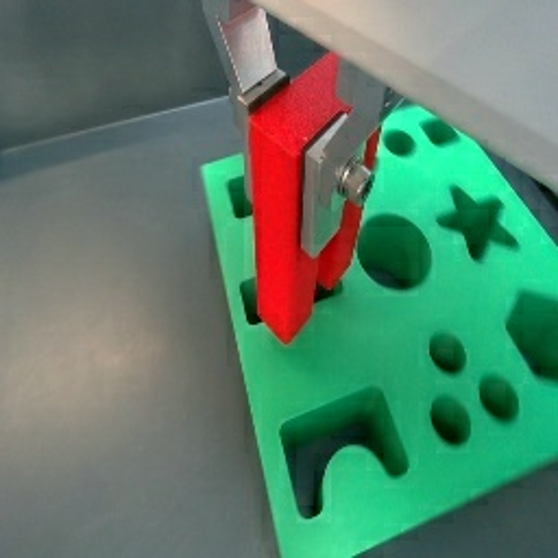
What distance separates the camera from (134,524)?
0.21 metres

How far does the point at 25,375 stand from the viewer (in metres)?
0.26

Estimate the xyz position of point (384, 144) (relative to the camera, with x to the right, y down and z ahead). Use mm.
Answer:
(100, -90, 303)

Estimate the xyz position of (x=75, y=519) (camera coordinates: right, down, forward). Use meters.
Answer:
(-0.126, 0.115, 0.214)

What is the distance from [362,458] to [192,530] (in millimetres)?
112

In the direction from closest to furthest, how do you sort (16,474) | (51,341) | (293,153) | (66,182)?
(293,153)
(16,474)
(51,341)
(66,182)

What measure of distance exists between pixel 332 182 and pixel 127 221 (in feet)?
0.85

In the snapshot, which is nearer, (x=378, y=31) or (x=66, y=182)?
(x=378, y=31)

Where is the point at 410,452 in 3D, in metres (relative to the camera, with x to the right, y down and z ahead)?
(0.074, 0.070, 0.181)

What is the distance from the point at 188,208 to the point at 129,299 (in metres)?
0.09

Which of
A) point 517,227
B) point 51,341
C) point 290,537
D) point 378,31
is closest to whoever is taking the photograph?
point 378,31

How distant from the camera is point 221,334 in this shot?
0.27 meters

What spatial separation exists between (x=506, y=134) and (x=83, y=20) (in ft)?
1.30

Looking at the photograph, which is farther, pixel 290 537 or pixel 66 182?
pixel 66 182

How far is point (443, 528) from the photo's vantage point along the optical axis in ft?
0.68

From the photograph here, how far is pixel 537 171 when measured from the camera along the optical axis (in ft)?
0.21

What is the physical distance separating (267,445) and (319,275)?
7.7 cm

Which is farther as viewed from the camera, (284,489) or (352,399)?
(352,399)

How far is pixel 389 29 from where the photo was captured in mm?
72

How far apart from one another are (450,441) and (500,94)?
18.8 centimetres

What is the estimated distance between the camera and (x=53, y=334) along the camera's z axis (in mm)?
272

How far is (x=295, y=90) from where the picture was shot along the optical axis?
0.446ft

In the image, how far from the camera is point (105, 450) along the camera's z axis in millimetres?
232
